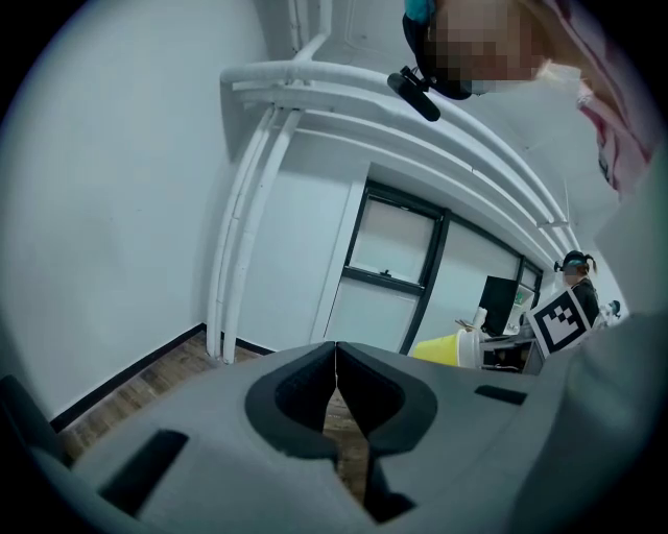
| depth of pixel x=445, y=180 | 43.2 inches |
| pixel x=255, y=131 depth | 33.4 inches |
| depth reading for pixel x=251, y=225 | 35.7 inches |
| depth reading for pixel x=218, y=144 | 33.2 inches |
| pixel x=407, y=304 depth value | 59.9 inches |
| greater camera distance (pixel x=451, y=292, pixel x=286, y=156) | Pixel x=451, y=292 |
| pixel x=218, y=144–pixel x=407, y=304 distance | 85.7 inches |
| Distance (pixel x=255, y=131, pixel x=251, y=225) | 27.7 inches |
